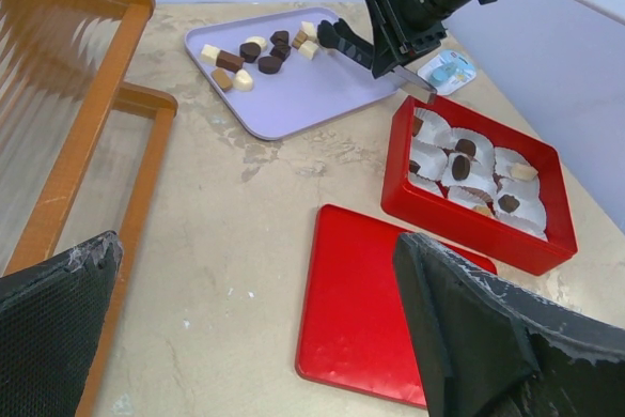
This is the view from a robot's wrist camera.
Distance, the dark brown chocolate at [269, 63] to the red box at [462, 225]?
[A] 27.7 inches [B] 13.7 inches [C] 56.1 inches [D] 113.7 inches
[B]
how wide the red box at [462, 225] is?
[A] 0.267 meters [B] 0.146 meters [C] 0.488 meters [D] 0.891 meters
[A]
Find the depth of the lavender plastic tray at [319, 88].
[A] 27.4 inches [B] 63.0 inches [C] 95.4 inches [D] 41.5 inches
[A]
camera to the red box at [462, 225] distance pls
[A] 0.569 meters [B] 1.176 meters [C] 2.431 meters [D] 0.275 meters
[A]
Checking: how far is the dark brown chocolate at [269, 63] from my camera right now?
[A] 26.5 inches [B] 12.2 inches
[A]
